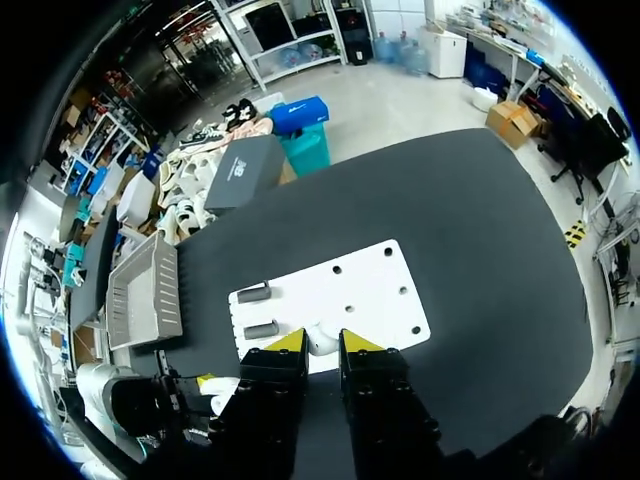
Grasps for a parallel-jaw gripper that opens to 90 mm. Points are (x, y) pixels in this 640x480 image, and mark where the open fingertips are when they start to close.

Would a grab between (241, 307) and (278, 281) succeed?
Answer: Yes

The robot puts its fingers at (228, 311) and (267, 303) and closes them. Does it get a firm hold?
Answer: No

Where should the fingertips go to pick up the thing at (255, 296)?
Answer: [[256, 283], [261, 307]]

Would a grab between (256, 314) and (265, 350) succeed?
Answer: Yes

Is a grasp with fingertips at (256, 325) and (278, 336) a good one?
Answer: No

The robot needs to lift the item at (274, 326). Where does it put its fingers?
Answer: [[264, 318], [270, 343]]

